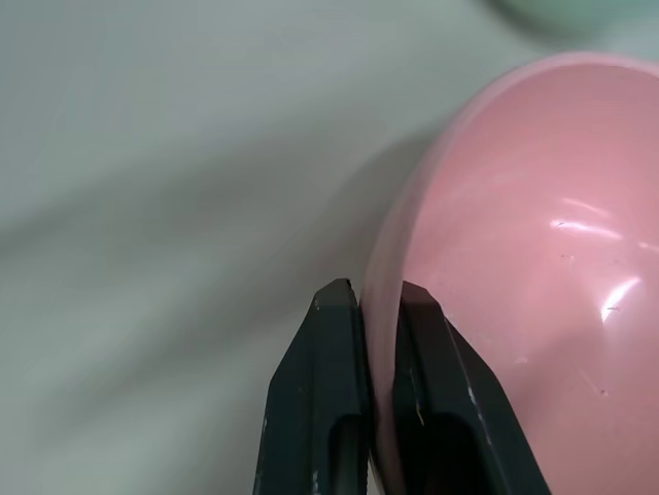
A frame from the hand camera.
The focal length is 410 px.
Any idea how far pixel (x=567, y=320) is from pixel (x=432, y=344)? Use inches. I get 3.6 inches.
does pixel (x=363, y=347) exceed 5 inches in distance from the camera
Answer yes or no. no
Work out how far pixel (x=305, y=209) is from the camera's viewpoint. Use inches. That's 5.6 inches.
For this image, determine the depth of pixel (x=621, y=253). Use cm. Looks like 13.8 centimetres.
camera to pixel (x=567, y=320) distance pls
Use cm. Looks like 13.3 centimetres.
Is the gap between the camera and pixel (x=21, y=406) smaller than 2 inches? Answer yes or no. no
